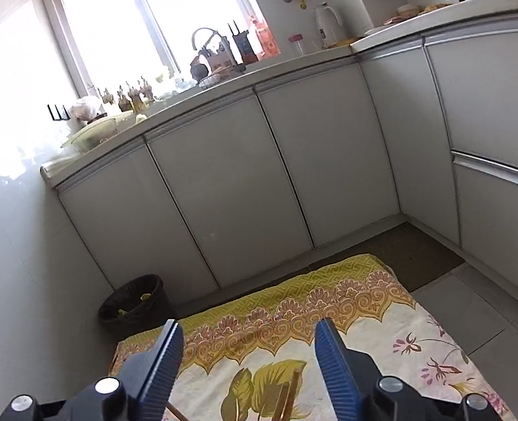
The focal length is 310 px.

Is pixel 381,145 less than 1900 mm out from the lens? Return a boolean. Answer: True
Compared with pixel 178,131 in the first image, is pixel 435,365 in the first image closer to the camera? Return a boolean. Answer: True
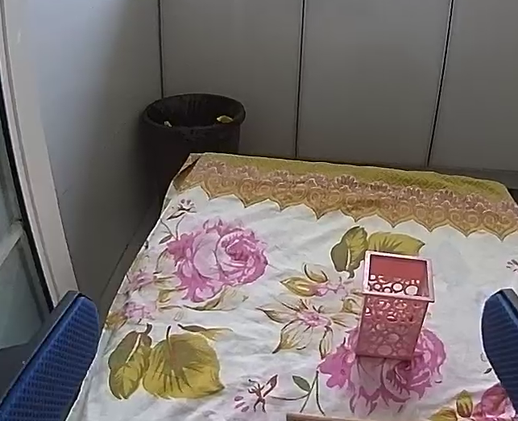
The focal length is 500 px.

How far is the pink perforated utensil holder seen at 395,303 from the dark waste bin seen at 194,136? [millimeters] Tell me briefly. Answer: It's about 739 mm.
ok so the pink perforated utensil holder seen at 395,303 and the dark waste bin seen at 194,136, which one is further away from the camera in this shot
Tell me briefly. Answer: The farther one is the dark waste bin.
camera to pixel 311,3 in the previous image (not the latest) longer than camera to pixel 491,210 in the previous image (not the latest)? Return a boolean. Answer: True
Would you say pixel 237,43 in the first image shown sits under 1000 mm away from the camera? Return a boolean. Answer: False
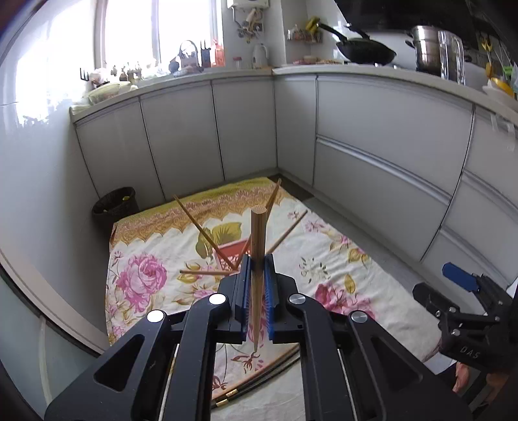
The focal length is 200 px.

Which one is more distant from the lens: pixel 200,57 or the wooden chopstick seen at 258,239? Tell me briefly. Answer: Pixel 200,57 is farther.
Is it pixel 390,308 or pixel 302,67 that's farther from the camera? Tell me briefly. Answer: I think pixel 302,67.
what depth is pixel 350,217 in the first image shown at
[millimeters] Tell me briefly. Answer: Depth: 1169 mm.
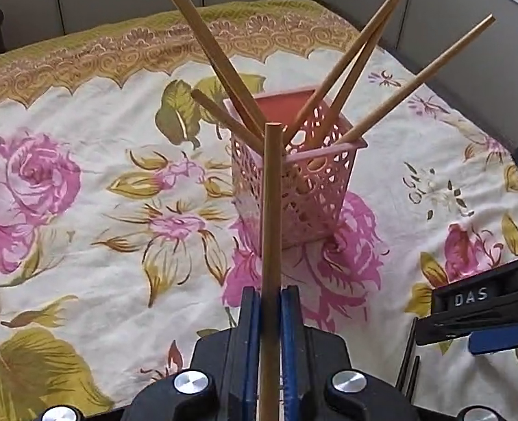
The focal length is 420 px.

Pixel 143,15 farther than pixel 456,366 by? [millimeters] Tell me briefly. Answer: Around 782 mm deeper.
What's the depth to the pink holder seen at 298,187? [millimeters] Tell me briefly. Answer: Approximately 287 mm.
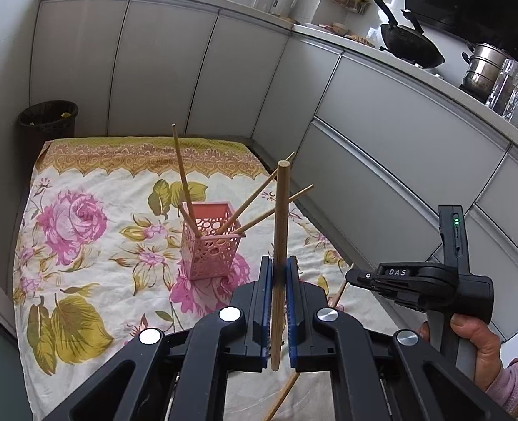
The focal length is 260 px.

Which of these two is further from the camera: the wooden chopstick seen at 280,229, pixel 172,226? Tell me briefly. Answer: Pixel 172,226 sits farther back.
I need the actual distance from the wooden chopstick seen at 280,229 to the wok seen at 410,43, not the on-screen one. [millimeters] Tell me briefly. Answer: roughly 1120 mm
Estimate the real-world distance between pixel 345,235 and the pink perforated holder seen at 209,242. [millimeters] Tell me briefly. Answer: I'd say 771 mm.
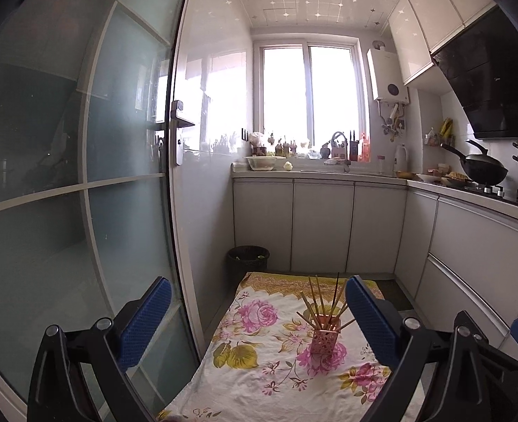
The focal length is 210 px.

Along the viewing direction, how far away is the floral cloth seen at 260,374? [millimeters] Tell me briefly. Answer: The floral cloth seen at 260,374 sits about 443 mm away.
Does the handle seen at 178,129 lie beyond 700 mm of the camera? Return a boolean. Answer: False
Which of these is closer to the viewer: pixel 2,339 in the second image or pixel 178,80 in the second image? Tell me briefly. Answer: pixel 2,339 in the second image
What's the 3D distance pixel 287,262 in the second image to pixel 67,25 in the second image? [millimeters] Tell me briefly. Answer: Close to 564 mm.
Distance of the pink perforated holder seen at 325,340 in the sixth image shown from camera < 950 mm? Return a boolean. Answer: True
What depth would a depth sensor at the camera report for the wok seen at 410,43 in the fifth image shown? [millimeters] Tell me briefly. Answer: Depth: 753 mm.
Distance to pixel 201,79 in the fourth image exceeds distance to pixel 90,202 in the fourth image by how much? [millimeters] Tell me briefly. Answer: Pixel 201,79 in the fourth image is 130 mm farther back.
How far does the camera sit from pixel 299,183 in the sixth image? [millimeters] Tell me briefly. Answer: About 1356 mm from the camera.
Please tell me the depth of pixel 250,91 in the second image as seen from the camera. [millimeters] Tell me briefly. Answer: Roughly 1384 mm from the viewpoint.
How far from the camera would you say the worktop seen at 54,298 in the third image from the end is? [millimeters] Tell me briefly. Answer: Roughly 293 mm.
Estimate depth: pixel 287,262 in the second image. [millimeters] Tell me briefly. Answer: I'd estimate 702 mm.
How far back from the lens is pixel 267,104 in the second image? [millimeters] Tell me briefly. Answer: Depth: 1399 mm.
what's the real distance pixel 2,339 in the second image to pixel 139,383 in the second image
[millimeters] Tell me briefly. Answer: Just about 165 mm.
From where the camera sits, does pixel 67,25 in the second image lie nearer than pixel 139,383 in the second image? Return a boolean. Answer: False
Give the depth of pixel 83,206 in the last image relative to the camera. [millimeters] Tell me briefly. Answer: Somewhere near 249 mm.
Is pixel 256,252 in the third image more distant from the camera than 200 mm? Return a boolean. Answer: False
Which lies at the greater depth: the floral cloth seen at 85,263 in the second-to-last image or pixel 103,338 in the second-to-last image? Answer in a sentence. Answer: The floral cloth seen at 85,263 in the second-to-last image is deeper.
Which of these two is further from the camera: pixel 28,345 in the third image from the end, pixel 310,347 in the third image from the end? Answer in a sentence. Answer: Pixel 28,345 in the third image from the end is more distant.
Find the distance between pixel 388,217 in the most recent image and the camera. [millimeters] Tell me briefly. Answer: Depth: 1284 mm.
